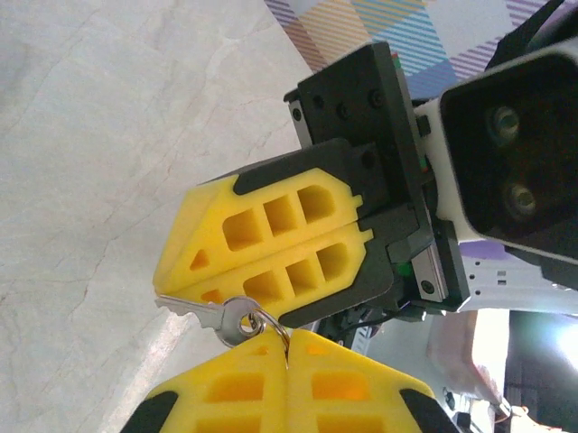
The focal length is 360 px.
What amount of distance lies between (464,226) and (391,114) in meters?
0.050

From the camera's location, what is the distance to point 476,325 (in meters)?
0.690

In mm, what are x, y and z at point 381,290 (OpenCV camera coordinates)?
(32, 24, 116)

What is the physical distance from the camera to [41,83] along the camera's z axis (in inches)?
11.41

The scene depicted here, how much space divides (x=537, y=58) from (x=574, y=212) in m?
0.030

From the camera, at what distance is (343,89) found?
12.2 cm

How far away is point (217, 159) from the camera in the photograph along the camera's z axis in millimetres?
406

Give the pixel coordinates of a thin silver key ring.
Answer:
[267, 321]

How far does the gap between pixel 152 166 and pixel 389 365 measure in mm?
502

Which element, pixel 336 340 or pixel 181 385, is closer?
pixel 181 385

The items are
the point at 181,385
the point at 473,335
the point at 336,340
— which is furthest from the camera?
the point at 473,335

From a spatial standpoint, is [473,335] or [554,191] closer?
[554,191]

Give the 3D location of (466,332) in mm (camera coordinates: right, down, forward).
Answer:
(355, 223, 683)

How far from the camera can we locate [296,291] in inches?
4.37

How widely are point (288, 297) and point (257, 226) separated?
24mm

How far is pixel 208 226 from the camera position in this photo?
98 mm

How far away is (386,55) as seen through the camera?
4.29 inches

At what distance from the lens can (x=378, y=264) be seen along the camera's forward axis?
4.50 inches
